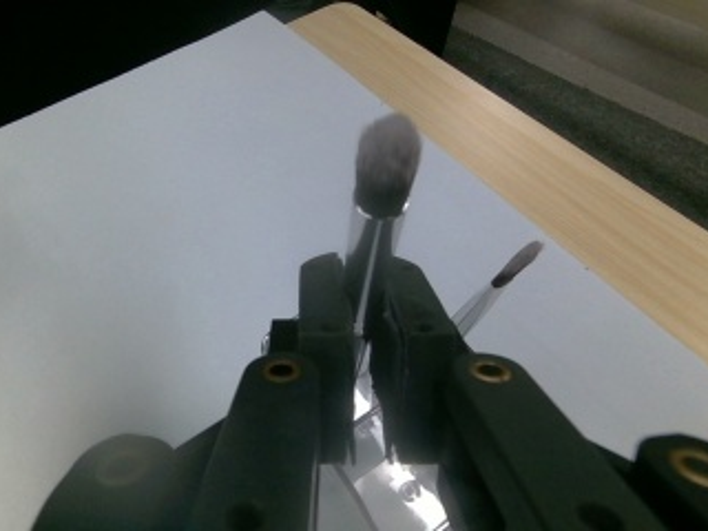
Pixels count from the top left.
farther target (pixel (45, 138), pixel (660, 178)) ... Pixel (660, 178)
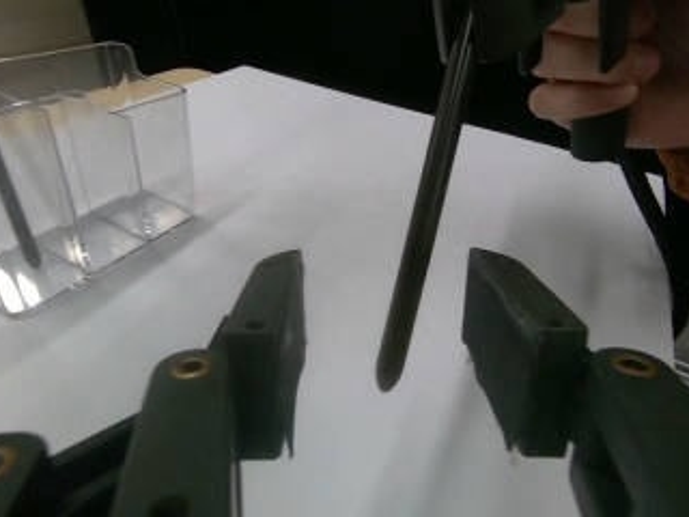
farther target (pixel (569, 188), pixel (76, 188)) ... Pixel (569, 188)
